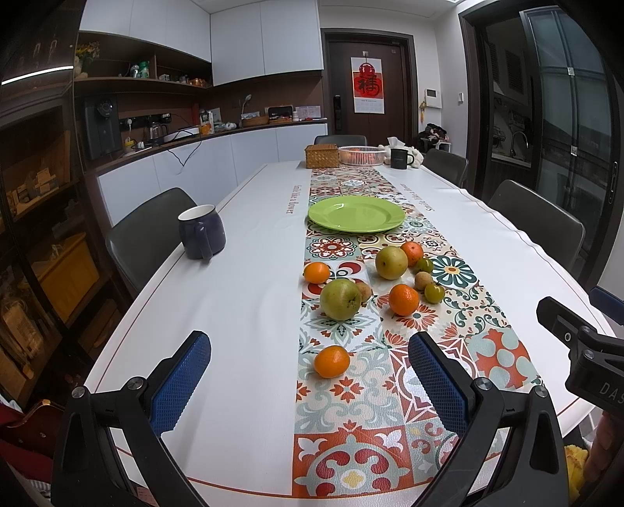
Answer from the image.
Q: If I'm looking through this camera, how far away is the spot at pixel <391, 256>? In m, please.
A: 0.320m
Q: How far is the spot at pixel <320, 179> from me, looking through this camera? In m, please.
A: 0.877m
Q: distance from camera to the spot at pixel <465, 147>? In m, please.
A: 1.625m
